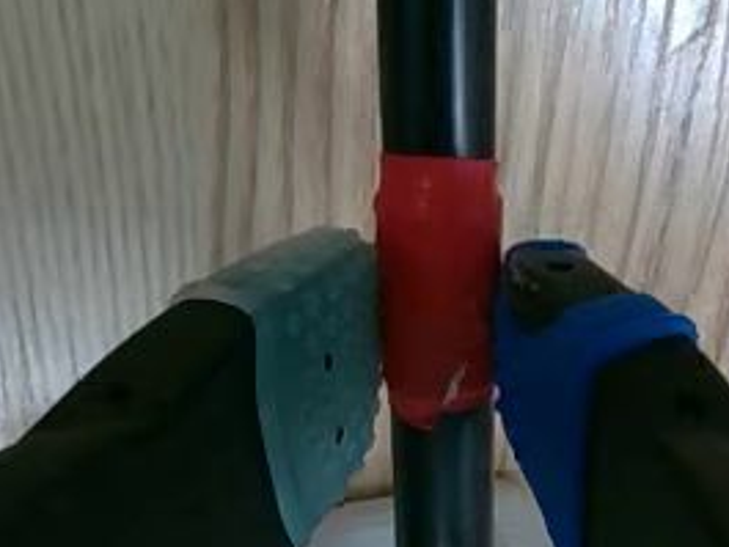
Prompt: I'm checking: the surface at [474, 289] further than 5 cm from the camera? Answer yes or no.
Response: Yes.

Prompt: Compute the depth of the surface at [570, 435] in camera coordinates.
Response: Roughly 9.2 cm.

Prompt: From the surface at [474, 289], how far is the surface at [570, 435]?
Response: Roughly 2.2 cm.

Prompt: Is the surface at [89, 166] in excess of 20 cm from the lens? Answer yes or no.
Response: No.

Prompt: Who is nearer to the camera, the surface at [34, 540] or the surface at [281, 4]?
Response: The surface at [34, 540].

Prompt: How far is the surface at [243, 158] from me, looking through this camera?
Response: Roughly 13.7 cm.

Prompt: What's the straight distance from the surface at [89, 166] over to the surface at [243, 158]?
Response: Roughly 1.8 cm.

